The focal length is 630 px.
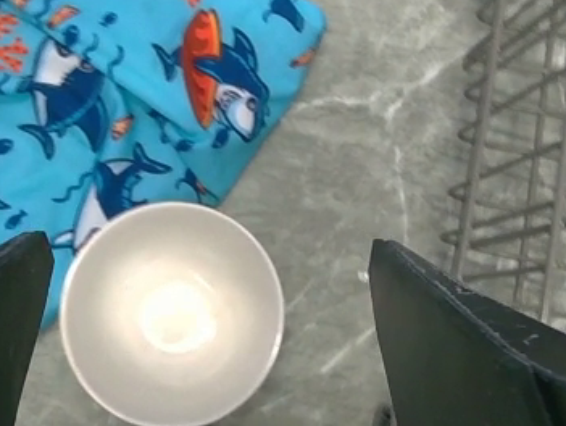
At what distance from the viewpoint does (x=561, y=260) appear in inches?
17.82

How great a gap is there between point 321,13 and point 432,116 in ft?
0.36

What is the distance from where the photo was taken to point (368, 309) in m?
0.42

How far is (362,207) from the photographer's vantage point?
0.43 meters

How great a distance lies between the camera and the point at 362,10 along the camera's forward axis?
1.507 feet

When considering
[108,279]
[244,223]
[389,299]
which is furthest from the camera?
[244,223]

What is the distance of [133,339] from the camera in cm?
36.8

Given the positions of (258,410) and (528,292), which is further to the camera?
(528,292)

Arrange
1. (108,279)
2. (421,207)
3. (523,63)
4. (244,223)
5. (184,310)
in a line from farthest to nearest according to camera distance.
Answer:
(523,63) → (421,207) → (244,223) → (184,310) → (108,279)

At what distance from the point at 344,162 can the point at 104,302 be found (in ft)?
0.61

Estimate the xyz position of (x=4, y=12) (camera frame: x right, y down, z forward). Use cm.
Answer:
(-16.7, -12.0, 35.9)

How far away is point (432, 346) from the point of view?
10.9 centimetres

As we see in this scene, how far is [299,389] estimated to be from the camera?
0.40 metres

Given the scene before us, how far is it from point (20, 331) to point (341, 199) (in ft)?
1.04

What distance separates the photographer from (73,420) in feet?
1.21

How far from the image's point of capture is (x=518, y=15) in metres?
0.47

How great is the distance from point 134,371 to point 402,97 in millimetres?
259

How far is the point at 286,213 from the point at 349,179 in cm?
5.0

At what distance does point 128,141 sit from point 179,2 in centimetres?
9.5

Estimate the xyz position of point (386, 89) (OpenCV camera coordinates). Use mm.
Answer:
(73, -88, 451)

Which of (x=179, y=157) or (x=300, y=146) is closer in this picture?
(x=179, y=157)

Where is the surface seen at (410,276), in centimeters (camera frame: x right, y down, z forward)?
(2.4, 1.2, 12.4)
